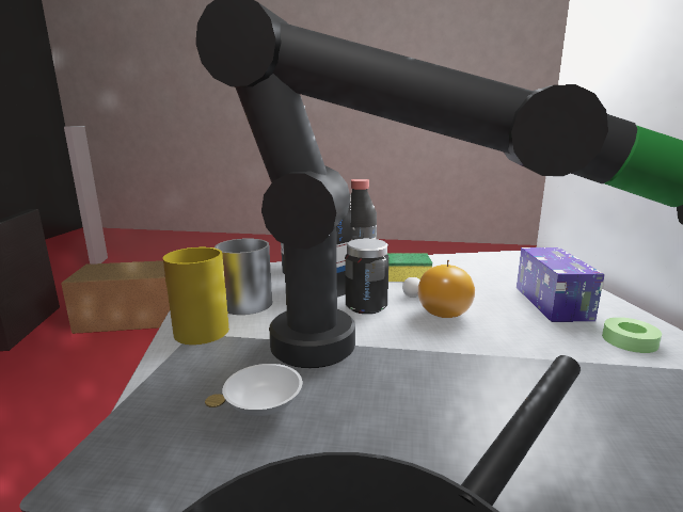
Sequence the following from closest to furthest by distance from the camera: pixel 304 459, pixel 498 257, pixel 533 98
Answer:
pixel 304 459, pixel 533 98, pixel 498 257

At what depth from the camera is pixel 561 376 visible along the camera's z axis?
1.186 feet

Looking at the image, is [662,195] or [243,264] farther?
[243,264]

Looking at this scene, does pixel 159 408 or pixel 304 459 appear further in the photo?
pixel 159 408

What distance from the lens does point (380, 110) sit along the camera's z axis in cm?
43.4

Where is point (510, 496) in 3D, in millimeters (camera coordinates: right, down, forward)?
(129, 184, 330)

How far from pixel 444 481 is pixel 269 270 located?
434 mm

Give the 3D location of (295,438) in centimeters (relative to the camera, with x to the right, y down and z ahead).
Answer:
(-4.2, 16.5, 39.1)

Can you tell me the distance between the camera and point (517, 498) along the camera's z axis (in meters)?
0.33

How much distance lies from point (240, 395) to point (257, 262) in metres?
0.23

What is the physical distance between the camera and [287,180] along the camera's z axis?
17.52 inches

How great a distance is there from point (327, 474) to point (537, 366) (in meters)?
0.31

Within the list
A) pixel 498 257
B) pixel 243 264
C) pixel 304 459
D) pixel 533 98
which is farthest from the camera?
pixel 498 257

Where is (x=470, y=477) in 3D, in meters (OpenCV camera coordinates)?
(0.087, 0.149, 0.291)

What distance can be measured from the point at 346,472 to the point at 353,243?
0.38 meters

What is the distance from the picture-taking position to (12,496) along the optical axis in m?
1.10

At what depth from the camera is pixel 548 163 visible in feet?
1.32

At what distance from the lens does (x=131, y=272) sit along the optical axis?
1.98 meters

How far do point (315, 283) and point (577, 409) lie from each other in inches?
11.70

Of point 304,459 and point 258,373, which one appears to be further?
point 258,373

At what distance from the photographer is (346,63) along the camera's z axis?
1.369 ft

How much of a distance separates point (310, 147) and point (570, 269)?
41.3 cm

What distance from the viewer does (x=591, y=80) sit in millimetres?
778
